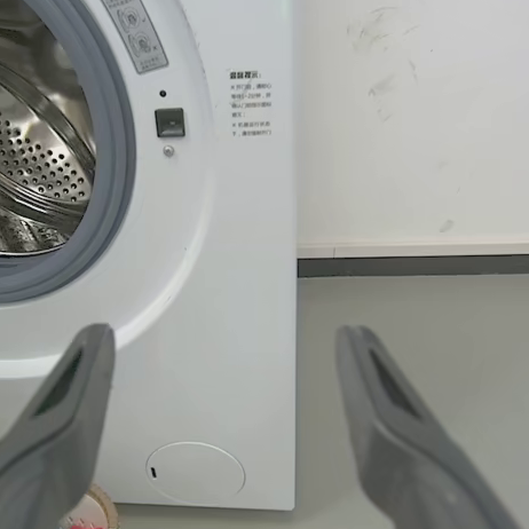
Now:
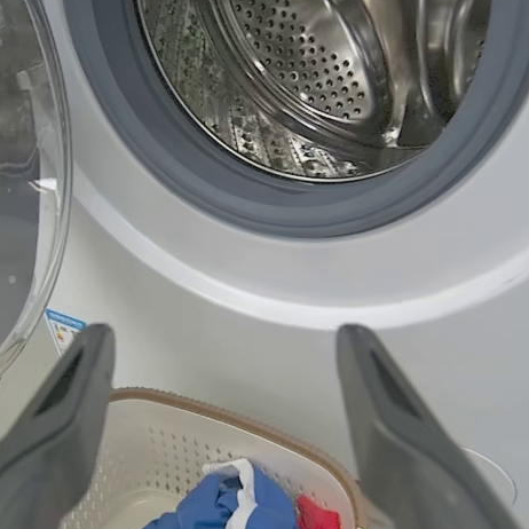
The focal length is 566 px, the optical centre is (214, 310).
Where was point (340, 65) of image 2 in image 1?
[57, 159]
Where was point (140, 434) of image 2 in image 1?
out of view
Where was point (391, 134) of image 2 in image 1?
hidden
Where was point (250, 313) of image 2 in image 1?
out of view
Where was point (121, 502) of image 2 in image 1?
out of view
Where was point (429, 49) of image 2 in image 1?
hidden
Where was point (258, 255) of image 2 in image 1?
out of view
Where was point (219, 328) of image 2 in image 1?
out of view
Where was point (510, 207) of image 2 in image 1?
[154, 246]
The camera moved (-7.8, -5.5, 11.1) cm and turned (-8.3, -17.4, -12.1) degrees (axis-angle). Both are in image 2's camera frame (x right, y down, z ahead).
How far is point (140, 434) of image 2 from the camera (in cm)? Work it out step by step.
Same point in image 1: out of view, so can't triangulate
Depth by eye ≈ 60.0 cm
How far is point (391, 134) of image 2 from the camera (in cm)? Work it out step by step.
Same point in image 1: hidden, so can't triangulate
Depth by eye ≈ 76.3 cm
